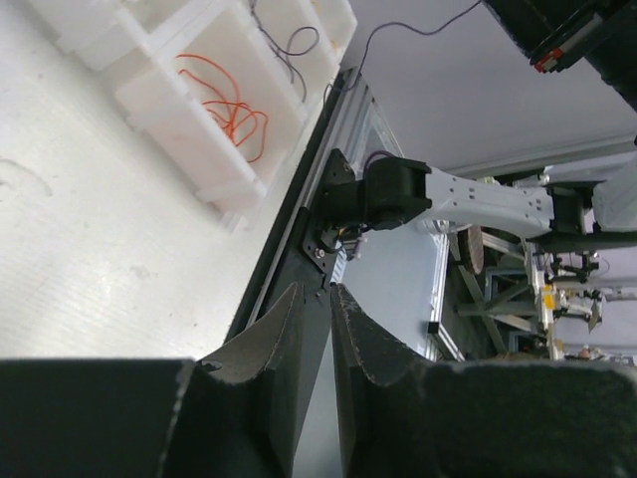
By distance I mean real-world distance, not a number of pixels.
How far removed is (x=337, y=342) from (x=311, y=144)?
0.517m

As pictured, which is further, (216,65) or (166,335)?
(216,65)

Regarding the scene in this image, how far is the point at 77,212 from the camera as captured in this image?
0.954 feet

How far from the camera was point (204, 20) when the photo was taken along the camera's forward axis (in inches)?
12.31

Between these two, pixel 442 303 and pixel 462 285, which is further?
pixel 462 285

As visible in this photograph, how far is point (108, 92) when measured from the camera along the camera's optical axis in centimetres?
32.0

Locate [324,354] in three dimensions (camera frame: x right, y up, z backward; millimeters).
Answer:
(5, -150, -541)

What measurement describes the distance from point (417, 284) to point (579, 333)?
373.6 cm

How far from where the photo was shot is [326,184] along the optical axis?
22.85 inches

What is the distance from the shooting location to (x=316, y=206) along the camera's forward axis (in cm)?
55.1

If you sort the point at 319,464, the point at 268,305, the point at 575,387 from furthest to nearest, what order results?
1. the point at 319,464
2. the point at 268,305
3. the point at 575,387

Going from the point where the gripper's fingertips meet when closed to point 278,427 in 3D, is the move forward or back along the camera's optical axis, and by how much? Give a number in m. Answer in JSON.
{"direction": "back", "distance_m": 0.083}

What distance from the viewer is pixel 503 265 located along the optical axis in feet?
11.811

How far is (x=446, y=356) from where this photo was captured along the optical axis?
3.117 feet

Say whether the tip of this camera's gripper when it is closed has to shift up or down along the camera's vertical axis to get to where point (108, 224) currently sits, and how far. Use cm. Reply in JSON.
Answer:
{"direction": "up", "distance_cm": 3.4}

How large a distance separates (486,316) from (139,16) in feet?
13.560

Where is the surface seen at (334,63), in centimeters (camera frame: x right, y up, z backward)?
(1.7, 22.9, -49.0)

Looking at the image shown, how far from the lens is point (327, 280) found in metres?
0.560

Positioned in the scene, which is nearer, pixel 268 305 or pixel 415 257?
pixel 268 305

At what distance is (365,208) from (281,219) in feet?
0.369

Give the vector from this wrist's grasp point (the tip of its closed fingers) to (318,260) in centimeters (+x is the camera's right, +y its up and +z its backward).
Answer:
(-0.1, -0.4, -39.7)

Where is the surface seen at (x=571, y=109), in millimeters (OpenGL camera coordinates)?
(445, 241, -685)

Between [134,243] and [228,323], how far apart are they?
0.422ft

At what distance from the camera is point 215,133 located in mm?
313

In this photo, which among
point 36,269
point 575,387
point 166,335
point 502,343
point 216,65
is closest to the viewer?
point 575,387

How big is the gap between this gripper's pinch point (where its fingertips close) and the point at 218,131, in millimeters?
214
